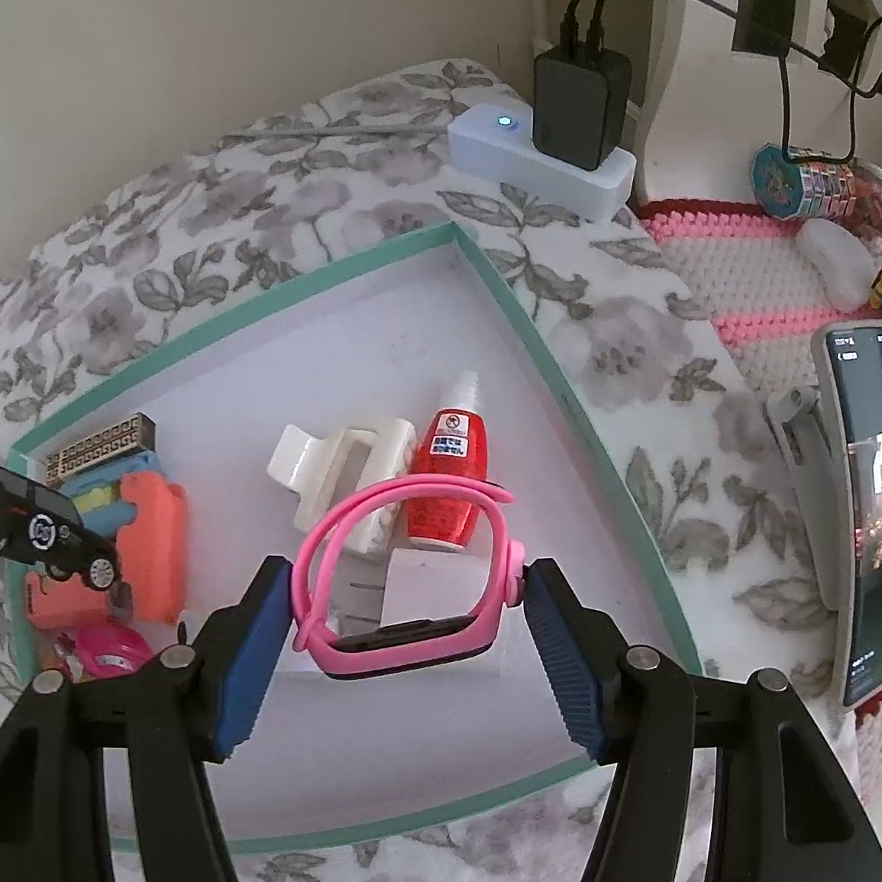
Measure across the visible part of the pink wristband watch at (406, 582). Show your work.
True size ≈ 4.8 cm
Endpoints: (389, 480), (420, 667)
Apparent size = √((420 − 389)² + (667 − 480)²) = 190 px
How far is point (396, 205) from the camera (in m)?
0.262
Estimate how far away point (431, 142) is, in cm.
28.7
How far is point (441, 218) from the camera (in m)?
0.250
